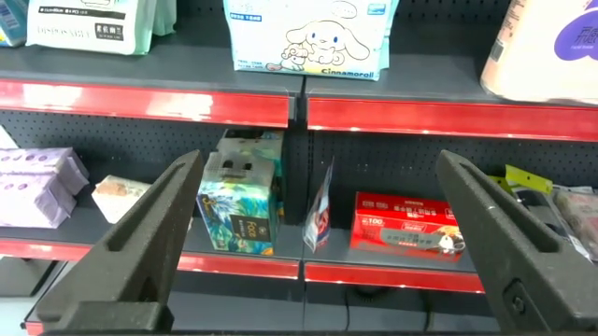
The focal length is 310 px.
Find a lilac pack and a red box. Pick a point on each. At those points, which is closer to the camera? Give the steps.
Lilac pack: at (35, 200), depth ≈ 70.4 cm
Red box: at (405, 227), depth ≈ 62.0 cm
Compare the depths: 62.0 < 70.4
Closer to the camera: red box
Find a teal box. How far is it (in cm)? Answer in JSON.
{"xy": [235, 194], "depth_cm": 54.5}
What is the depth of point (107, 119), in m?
0.79
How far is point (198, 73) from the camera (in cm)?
41.7
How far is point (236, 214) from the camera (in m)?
0.57
